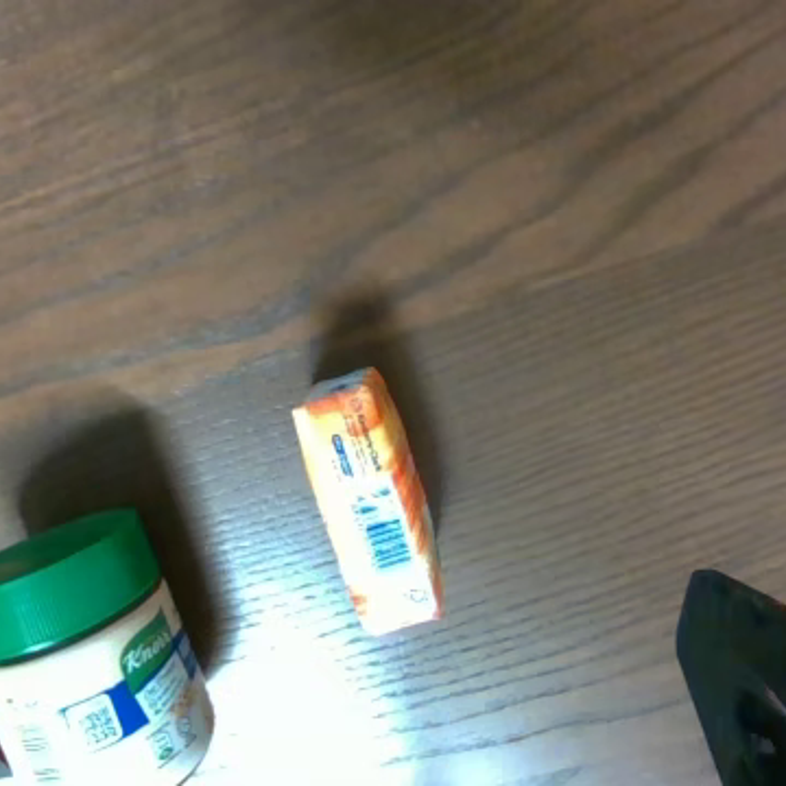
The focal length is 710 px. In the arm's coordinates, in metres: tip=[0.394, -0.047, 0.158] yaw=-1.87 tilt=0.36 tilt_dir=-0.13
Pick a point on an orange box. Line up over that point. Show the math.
Orange box: at (356, 450)
Where the gripper would land: (329, 480)
Error right in the image ~ 0.007 m
Error up in the image ~ 0.010 m
Image right, in the arm's axes = (cos(yaw), sin(yaw)) = (cos(-1.87), sin(-1.87)) = (-0.295, -0.956)
Image up, in the arm's axes = (-sin(yaw), cos(yaw)) = (0.956, -0.295)
Move = error right * image right + error up * image up = 0.007 * (-0.295, -0.956) + 0.010 * (0.956, -0.295) = (0.007, -0.010) m
Target = tip + move = (0.394, -0.047) + (0.007, -0.010) = (0.401, -0.057) m
Length of the move = sqrt(0.007**2 + (-0.010)**2) = 0.012 m
Lined up to begin with (within 0.02 m)? 0.012 < 0.02, so yes
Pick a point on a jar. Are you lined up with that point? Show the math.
Jar: at (84, 667)
Where the gripper would land: (329, 480)
Error right in the image ~ -0.072 m
Error up in the image ~ -0.056 m
Image right, in the arm's axes = (cos(yaw), sin(yaw)) = (cos(-1.87), sin(-1.87)) = (-0.295, -0.956)
Image up, in the arm's axes = (-sin(yaw), cos(yaw)) = (0.956, -0.295)
Move = error right * image right + error up * image up = -0.072 * (-0.295, -0.956) + (-0.056) * (0.956, -0.295) = (-0.032, 0.085) m
Target = tip + move = (0.394, -0.047) + (-0.032, 0.085) = (0.362, 0.038) m
Length of the move = sqrt((-0.032)**2 + 0.085**2) = 0.091 m
Lined up (within 0.02 m)? 0.091 >= 0.02, so no
